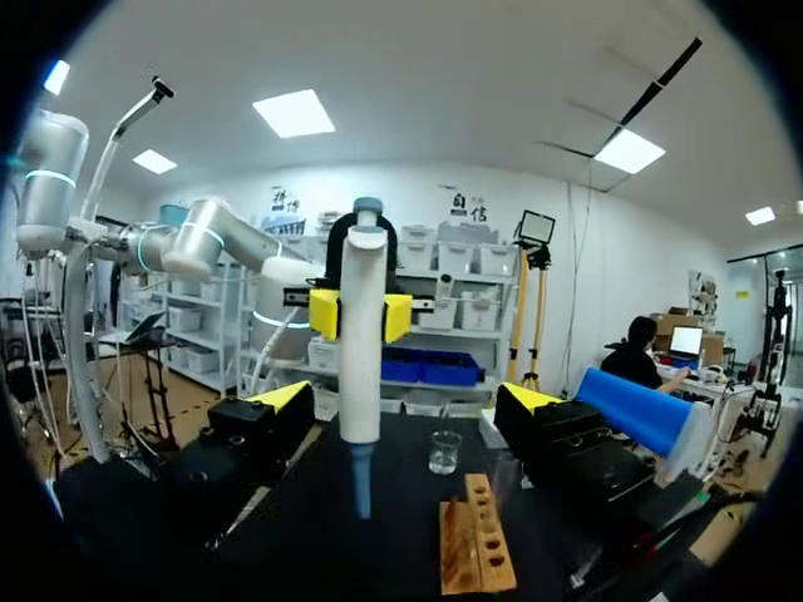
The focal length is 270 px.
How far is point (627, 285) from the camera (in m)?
2.310
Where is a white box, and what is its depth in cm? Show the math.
Location: (456, 256)
Endpoints: (438, 256), (470, 262)
Size in the image = √((470 - 438)² + (262 - 256)²) = 33 px
True size ≈ 25.1 cm
Depth = focal length × true size / size in the image = 270 × 25.1 / 33 = 205.4 cm
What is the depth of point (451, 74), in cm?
131.1
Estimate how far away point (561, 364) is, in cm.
232.3
